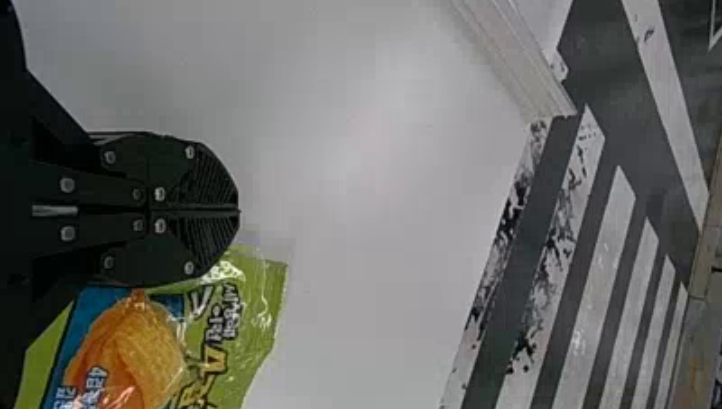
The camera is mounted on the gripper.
which is nearer, the point at [647, 116] or the point at [482, 98]
[a] the point at [647, 116] [b] the point at [482, 98]
b
Need the farther of the point at [661, 58] and the point at [657, 319] from the camera.
[a] the point at [661, 58] [b] the point at [657, 319]
b
What's the depth of the point at [358, 245] in this frame?
[a] 0.28 metres [b] 0.54 metres [c] 0.15 metres [d] 0.08 metres
a
Give me the range from the camera to the point at [556, 244].
[a] 4.58 metres [b] 1.12 metres [c] 9.27 metres [d] 2.26 metres
d
Please tell me the depth of the point at [578, 99] as seen from the camera.
[a] 4.40 metres [b] 2.28 metres
b
Could you tell me how far apart the point at [482, 98] and the point at [661, 58] really are?
[a] 2.70 metres [b] 1.86 metres [c] 3.92 metres [d] 1.28 metres
c
